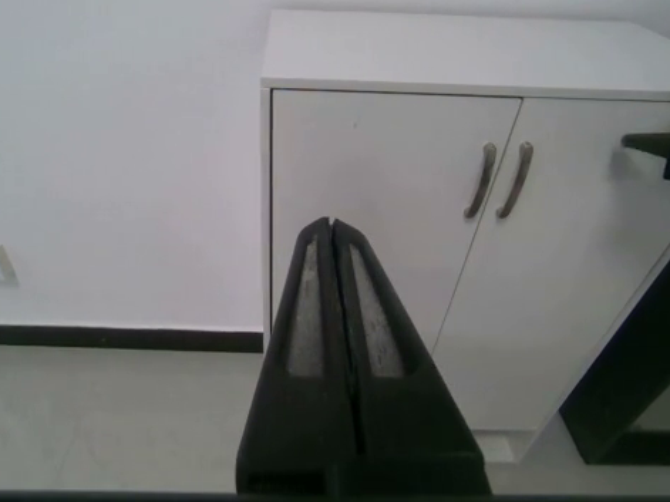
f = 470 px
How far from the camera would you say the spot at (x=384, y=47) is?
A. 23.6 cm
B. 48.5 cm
B

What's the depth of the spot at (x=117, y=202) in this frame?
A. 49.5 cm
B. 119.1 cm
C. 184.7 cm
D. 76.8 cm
D

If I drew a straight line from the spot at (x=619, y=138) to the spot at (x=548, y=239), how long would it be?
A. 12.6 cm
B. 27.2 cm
A

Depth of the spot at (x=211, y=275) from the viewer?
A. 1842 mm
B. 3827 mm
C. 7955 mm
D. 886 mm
D

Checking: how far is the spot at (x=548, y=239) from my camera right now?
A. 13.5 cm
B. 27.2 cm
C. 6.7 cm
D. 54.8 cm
D

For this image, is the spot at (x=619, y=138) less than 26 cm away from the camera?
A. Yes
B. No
B

